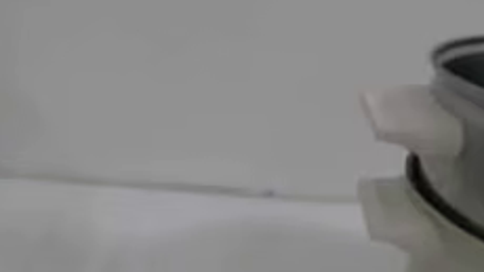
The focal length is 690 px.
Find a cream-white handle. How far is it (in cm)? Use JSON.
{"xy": [411, 123], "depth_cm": 37.4}
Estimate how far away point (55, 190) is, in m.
0.743
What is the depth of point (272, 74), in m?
0.711
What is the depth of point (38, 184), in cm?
75.2
